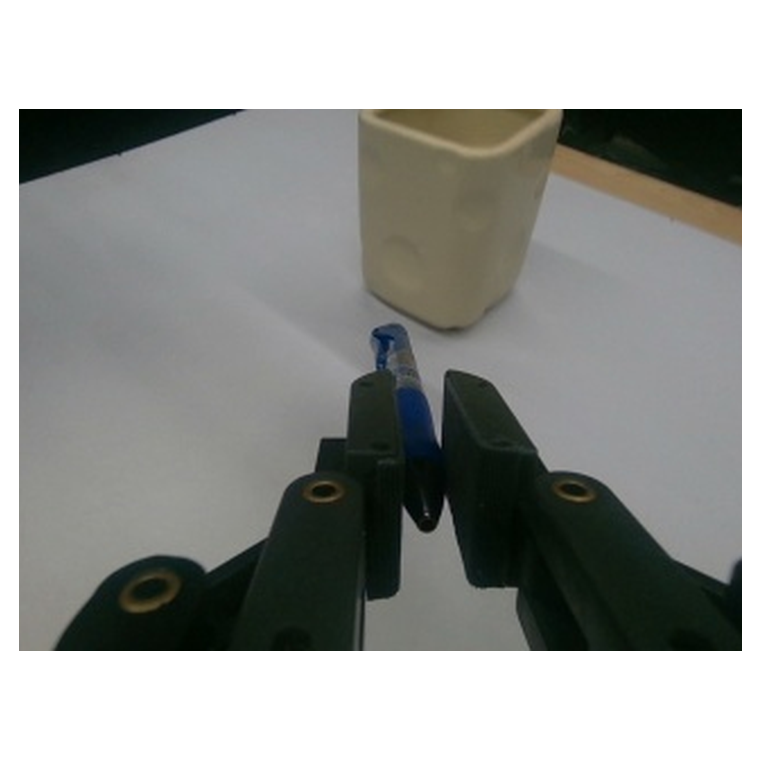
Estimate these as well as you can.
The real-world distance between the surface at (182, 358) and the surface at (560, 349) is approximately 8.5 inches.
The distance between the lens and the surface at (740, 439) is 9.7 inches.
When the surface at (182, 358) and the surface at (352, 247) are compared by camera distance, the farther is the surface at (352, 247).
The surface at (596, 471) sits 9.2 inches from the camera.
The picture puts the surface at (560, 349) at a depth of 11.2 inches.
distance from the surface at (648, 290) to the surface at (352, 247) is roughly 7.8 inches
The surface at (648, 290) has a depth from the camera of 12.7 inches.
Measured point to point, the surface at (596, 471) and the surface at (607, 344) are 3.6 inches apart.
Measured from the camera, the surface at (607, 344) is 11.4 inches away.
